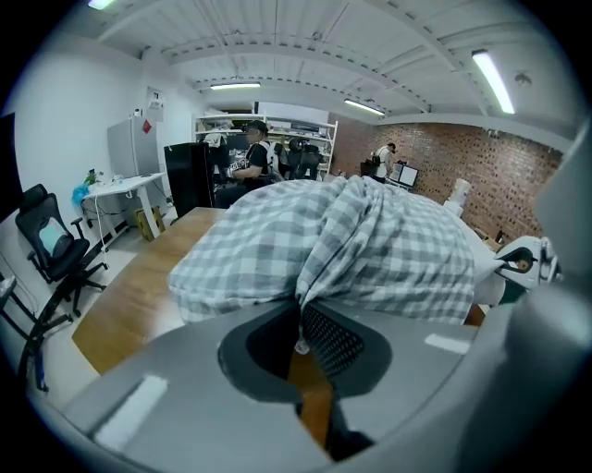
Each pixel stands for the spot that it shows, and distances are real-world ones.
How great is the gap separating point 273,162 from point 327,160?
2937 mm

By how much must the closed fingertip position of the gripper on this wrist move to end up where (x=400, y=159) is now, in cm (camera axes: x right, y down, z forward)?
(274.4, -202.1, 284.8)

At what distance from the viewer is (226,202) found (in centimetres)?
130.4

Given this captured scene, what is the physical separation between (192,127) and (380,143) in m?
5.23

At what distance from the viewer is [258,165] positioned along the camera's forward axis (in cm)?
120.6

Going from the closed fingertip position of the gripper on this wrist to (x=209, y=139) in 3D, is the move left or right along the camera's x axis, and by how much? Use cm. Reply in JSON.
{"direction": "left", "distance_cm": 130.6}

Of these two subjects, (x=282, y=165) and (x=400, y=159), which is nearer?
(x=282, y=165)

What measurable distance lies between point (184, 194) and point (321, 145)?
11.787ft

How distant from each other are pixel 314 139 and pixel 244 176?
3.08 m

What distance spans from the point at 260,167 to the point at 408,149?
3.85 metres

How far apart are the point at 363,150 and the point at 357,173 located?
0.88m

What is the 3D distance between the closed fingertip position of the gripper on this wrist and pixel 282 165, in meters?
1.50

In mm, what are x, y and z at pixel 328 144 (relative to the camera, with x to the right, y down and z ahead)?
(884, -2503, 3508)

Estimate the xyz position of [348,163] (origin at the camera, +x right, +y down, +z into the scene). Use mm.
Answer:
(2075, -2872, 5183)

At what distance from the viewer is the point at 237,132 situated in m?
2.78

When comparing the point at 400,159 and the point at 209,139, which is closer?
the point at 209,139

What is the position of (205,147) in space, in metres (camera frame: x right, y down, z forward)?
(-1.113, -1.045, 1.360)

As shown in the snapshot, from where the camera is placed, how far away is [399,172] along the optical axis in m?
2.73

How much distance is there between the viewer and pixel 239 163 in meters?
1.23

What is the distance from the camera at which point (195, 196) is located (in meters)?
1.34

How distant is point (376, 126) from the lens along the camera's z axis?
3.57 metres

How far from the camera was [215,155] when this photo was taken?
182.9 centimetres

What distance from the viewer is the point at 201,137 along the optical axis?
8.699ft
